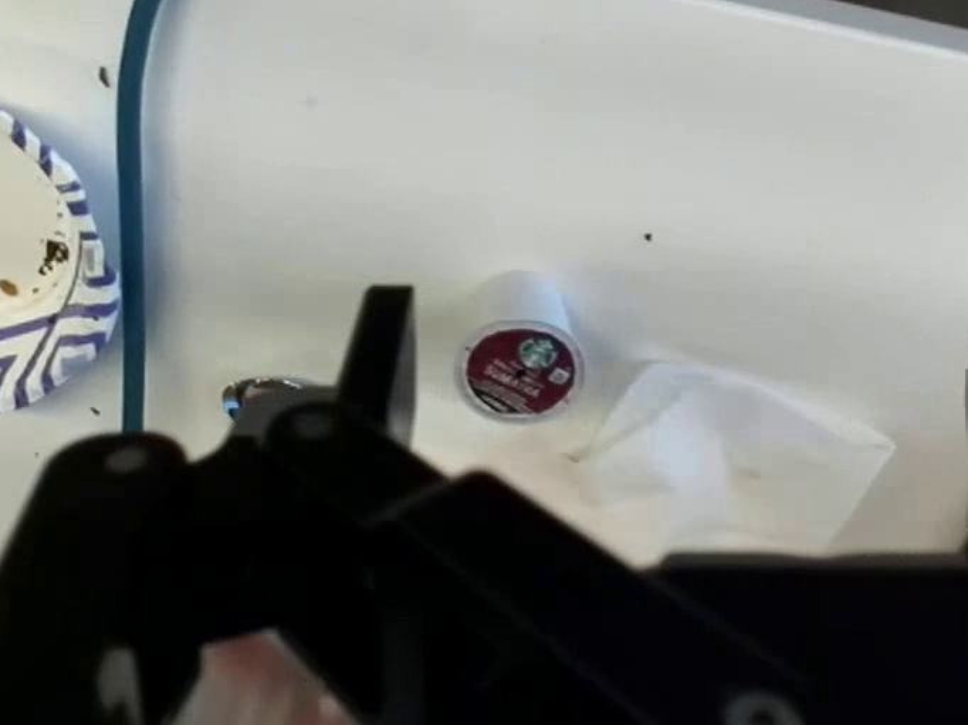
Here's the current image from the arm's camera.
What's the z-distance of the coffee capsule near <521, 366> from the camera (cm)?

The coffee capsule near <521, 366> sits about 38.6 cm away.

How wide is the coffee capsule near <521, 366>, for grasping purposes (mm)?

I'd estimate 46 mm.

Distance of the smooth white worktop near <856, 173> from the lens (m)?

It's roughly 0.395 m from the lens.

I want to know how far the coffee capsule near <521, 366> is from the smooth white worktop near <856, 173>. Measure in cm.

approx 14.7 cm

